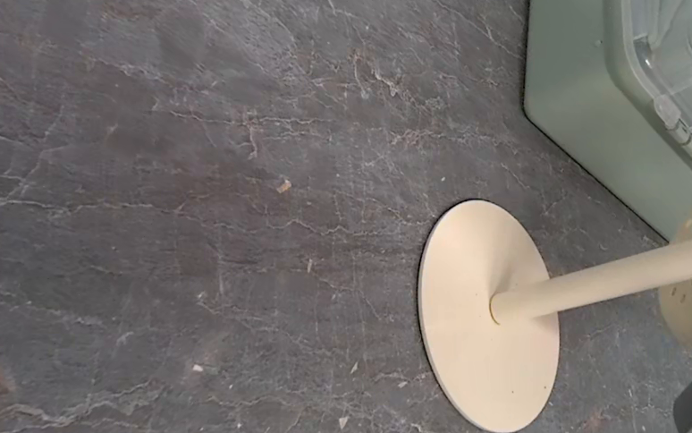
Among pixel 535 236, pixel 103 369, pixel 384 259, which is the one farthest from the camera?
pixel 535 236

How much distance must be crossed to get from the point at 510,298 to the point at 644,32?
0.641ft

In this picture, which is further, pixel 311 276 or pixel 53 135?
pixel 311 276

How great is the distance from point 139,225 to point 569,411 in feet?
1.033

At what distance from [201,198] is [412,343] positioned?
0.139 meters

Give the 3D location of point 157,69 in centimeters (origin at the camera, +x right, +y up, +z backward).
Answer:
(-8.2, 6.4, -29.2)

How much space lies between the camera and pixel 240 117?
0.311m

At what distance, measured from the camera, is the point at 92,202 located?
26.3 centimetres

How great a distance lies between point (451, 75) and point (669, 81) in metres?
0.156

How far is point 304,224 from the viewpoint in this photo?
32.0cm

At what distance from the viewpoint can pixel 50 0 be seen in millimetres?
271

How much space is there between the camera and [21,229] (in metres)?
0.247

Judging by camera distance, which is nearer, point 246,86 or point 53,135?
point 53,135

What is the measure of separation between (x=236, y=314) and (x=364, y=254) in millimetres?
81

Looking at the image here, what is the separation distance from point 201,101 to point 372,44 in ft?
0.422

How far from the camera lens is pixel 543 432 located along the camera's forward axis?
1.306 feet

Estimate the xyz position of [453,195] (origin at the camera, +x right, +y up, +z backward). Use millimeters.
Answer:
(75, 14, -398)

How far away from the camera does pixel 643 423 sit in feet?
1.574

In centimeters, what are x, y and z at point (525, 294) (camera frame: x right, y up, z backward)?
(11.6, -4.6, -37.1)

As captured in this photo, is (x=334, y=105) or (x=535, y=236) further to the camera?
(x=535, y=236)

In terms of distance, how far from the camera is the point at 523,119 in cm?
47.5

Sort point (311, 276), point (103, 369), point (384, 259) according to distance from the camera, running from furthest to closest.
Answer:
point (384, 259), point (311, 276), point (103, 369)

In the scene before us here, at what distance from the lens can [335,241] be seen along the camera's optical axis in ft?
1.079
